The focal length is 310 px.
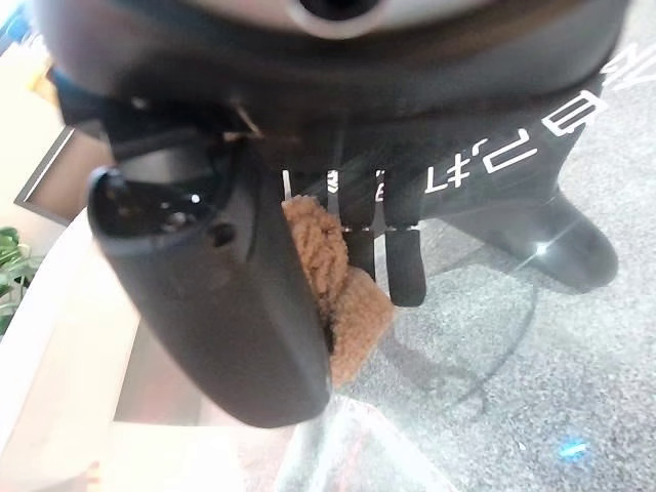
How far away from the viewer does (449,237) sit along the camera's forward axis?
55.3 centimetres

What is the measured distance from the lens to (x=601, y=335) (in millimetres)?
361

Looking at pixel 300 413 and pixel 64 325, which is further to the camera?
pixel 64 325

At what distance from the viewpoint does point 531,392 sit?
0.379 meters

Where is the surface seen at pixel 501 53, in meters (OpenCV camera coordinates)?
(0.026, -0.030, 0.046)

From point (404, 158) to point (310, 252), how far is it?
0.039 meters

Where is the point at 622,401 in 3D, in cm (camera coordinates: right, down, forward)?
(31.5, 15.5, 32.5)

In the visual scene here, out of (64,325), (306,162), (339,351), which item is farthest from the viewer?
(64,325)

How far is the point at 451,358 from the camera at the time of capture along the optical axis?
17.90 inches

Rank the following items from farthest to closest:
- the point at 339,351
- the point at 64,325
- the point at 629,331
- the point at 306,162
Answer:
the point at 629,331
the point at 64,325
the point at 339,351
the point at 306,162

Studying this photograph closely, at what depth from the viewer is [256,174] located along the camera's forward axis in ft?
0.197

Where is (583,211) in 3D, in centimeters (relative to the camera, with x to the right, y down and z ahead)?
(36.3, -6.3, 43.6)

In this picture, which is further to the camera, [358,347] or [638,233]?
[638,233]

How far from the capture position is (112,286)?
12.61 inches

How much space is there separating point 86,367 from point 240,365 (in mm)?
280

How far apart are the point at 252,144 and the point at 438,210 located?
153 millimetres

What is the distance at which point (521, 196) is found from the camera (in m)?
0.224

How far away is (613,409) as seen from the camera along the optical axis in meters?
0.326

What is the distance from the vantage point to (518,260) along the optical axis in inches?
18.00

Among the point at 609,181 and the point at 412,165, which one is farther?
the point at 609,181

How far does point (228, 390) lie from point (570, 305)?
0.461 metres

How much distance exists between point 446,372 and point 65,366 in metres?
0.444

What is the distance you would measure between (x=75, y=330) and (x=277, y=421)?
28.0 cm
